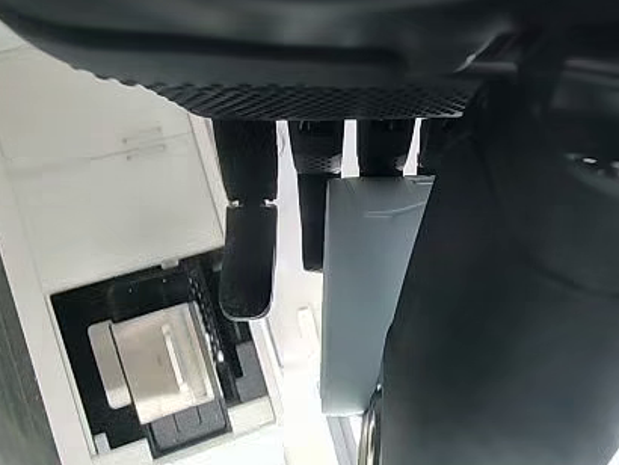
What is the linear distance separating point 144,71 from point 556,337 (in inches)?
2.67

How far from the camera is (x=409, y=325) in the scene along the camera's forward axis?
0.251 feet

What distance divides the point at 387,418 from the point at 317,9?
72 millimetres

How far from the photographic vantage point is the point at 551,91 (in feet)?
0.171

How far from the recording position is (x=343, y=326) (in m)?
0.118

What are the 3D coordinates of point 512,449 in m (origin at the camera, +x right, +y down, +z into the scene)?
(0.032, 0.034, 0.071)

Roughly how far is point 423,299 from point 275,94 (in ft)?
0.141

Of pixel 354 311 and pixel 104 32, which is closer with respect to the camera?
pixel 104 32

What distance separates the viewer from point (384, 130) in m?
0.129

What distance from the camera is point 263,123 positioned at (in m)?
0.133

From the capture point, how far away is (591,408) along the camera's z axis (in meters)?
0.064

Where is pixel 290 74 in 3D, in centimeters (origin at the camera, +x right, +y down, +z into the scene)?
(-0.3, -2.2, 6.2)

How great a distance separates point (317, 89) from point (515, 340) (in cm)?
4.9

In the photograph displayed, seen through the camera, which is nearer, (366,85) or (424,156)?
(366,85)

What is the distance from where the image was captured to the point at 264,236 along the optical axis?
15.1cm

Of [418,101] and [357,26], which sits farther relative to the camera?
[418,101]

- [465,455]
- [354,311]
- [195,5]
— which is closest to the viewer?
[195,5]

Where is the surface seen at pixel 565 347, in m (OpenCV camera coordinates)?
(0.035, 0.016, 0.060)

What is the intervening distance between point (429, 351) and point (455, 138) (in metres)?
0.034

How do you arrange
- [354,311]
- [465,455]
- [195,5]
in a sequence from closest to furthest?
1. [195,5]
2. [465,455]
3. [354,311]

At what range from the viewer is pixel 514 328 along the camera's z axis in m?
0.062

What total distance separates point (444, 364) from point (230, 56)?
55 mm

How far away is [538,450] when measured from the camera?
7.0 cm
